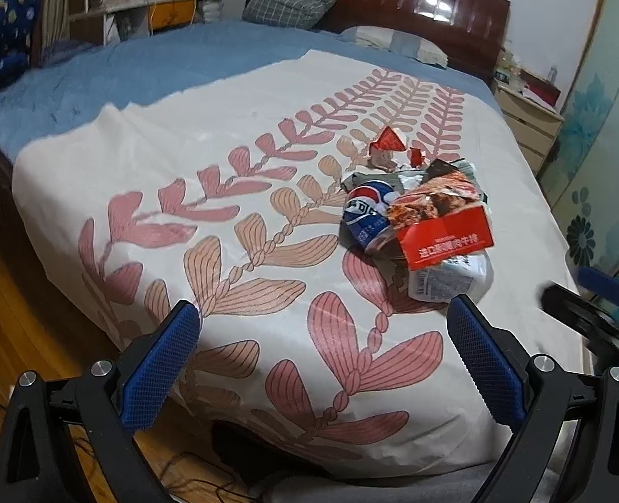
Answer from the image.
The depth of the point at (242, 5) is 186.9 centimeters.
The point at (329, 369) appears at a camera distance of 19.9 centimeters.
From the viewpoint of this photo, the point at (458, 270) is 21.1 centimeters away.
Straight-line distance, the point at (329, 369) to the point at (134, 6): 220.0 centimeters.
The distance from the camera to the point at (134, 6) minus the distance to the point at (185, 248) comes out to 98.0 centimeters.
Measured from the camera, the point at (171, 301) is 21.8 centimeters away.
